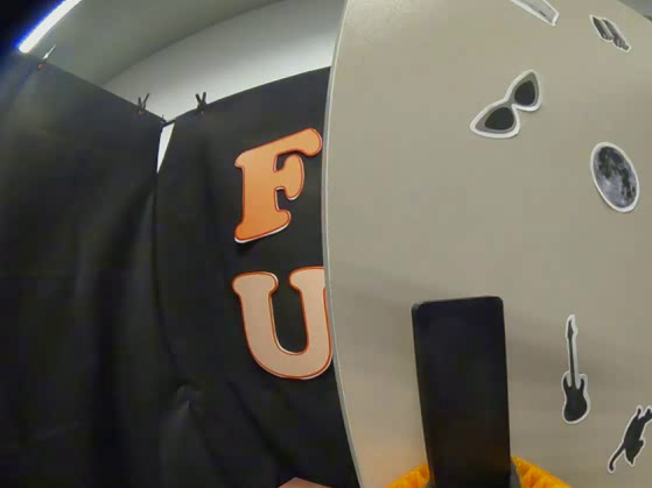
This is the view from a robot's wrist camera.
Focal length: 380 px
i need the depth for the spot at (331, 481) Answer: It's roughly 79.9 cm from the lens.
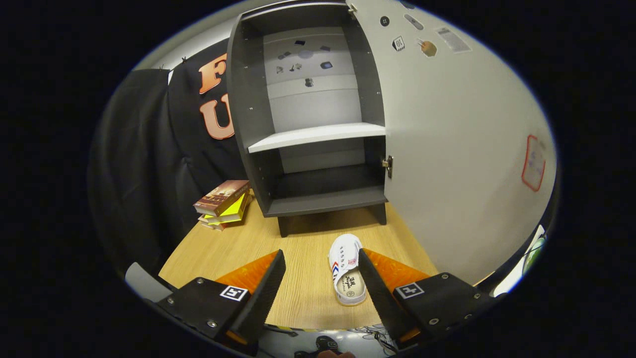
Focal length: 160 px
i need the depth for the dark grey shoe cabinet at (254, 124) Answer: It's roughly 38.3 cm from the lens.
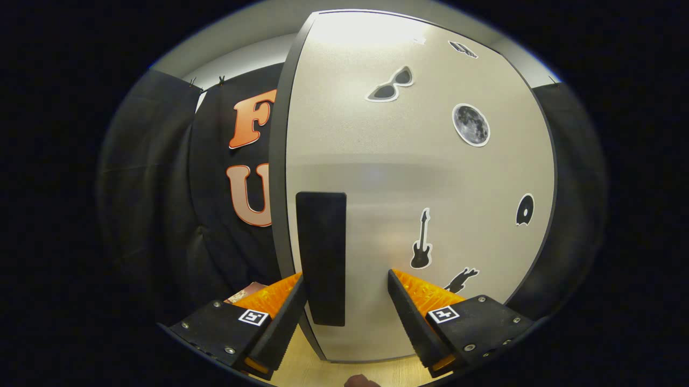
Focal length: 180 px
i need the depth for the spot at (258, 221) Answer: It's roughly 63.3 cm from the lens.
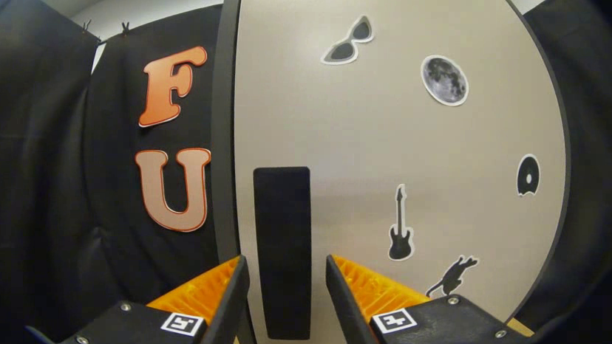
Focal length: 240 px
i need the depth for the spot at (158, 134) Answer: It's roughly 69.2 cm from the lens.
